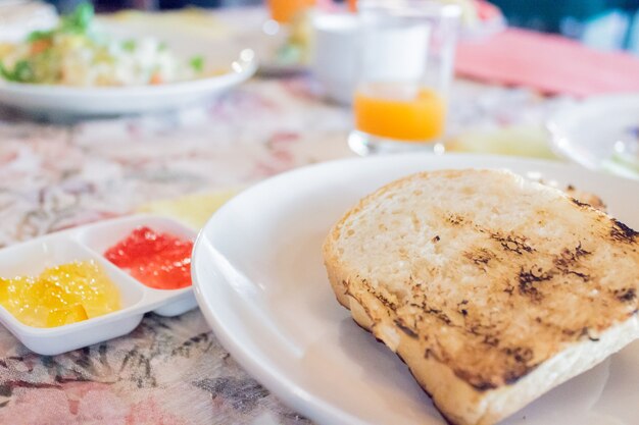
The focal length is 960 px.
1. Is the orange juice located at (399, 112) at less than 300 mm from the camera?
no
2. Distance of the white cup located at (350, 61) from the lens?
688 mm
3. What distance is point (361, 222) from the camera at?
417 mm
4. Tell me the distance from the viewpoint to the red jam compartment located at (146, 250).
441 mm
